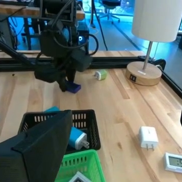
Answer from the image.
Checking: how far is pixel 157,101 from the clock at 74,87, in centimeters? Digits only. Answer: 27.5
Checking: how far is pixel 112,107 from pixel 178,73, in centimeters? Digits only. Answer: 241.7
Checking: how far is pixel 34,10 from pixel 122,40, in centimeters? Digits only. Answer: 235.1
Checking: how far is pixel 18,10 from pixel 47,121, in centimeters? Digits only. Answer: 161.4
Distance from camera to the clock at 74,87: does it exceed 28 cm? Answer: yes
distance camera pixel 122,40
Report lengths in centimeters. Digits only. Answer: 347.7
